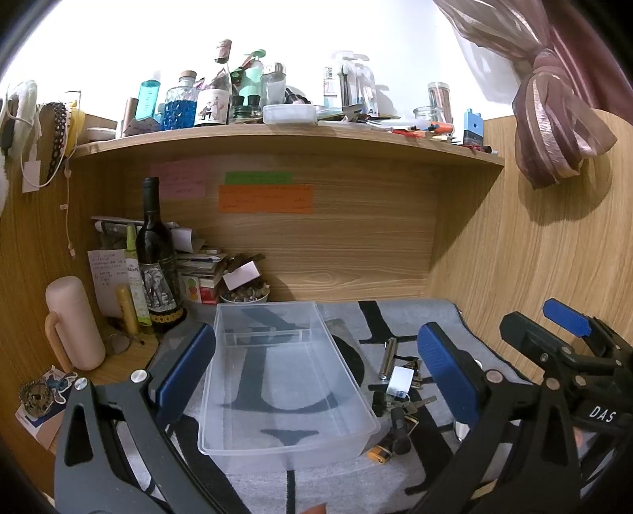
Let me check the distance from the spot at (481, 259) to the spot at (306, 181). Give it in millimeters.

They're about 406 millimeters apart.

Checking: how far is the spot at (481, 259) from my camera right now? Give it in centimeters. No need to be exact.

Around 41 centimeters.

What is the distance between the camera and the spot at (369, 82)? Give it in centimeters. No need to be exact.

Its depth is about 42 centimeters.

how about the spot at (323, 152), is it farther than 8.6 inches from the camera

yes

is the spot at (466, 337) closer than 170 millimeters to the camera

no

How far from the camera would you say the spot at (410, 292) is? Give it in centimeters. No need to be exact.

The camera is 62 centimeters from the spot at (410, 292).

